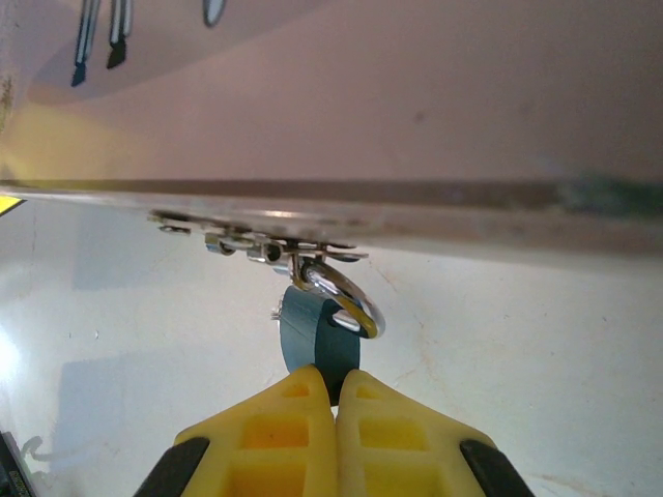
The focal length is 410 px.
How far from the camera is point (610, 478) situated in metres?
0.09

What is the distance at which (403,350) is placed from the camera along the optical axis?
0.393ft

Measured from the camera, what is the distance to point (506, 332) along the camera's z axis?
101 mm

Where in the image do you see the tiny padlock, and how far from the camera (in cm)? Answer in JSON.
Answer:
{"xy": [334, 308], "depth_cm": 9.3}

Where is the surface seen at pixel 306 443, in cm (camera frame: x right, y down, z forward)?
(-0.4, 3.3, 6.9)

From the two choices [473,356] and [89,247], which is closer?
[473,356]

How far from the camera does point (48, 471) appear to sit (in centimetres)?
32.0

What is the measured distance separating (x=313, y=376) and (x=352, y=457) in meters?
0.03

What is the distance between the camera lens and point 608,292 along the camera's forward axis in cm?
8.8

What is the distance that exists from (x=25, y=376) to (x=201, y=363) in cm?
29.5

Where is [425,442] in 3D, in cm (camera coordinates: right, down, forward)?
(1.5, 3.1, 6.5)

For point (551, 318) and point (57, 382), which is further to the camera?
point (57, 382)

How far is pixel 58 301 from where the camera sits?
32.0 cm

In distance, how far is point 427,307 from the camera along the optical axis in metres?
0.12

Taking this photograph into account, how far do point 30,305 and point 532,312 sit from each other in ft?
1.40

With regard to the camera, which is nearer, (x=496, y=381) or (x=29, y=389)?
(x=496, y=381)

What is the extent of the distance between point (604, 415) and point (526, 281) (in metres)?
0.03

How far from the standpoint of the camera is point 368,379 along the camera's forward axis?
3.42 inches
